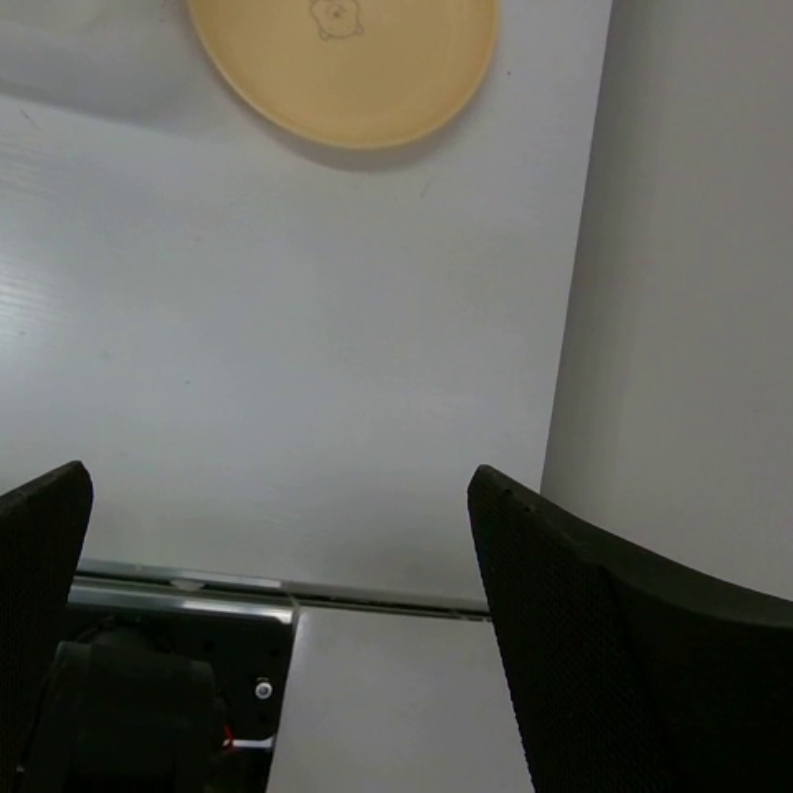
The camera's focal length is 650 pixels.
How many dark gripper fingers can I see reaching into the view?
There are two dark gripper fingers in view.
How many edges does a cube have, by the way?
A cube has 12 edges.
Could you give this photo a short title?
Gripper above a white table
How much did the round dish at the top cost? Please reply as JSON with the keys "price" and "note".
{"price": null, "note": "The price can't be told from the photo."}
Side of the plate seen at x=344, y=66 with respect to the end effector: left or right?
Right, as far as I can tell.
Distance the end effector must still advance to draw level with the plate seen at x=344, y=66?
33.4 centimeters from the fingertips.
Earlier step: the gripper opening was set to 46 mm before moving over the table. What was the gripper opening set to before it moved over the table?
The gripper opening was set to 46 mm.
